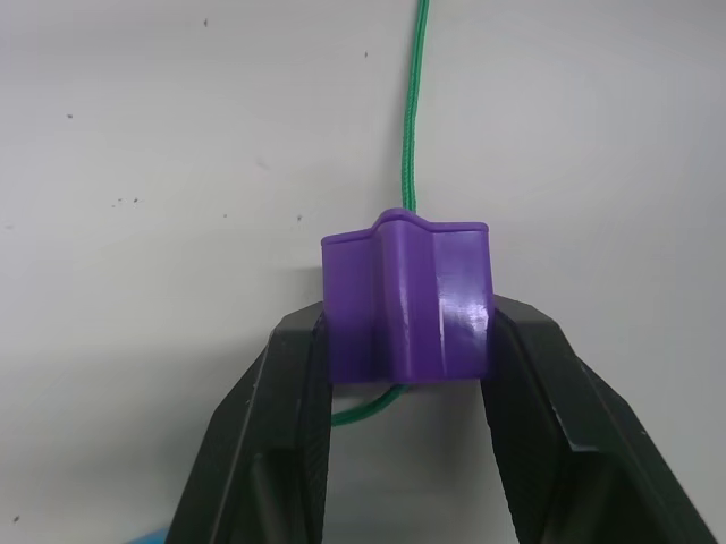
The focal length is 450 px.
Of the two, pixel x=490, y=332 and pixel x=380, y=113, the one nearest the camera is pixel x=490, y=332.
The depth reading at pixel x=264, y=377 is 0.067 m.
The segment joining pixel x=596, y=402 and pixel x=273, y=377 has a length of 0.047 m.
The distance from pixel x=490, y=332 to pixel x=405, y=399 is 0.024 m.
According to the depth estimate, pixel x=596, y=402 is 0.063 m from the camera.
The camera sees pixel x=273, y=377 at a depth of 0.067 m.
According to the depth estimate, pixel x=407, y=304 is 0.078 m from the camera.
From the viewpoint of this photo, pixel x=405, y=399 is 0.093 m away.
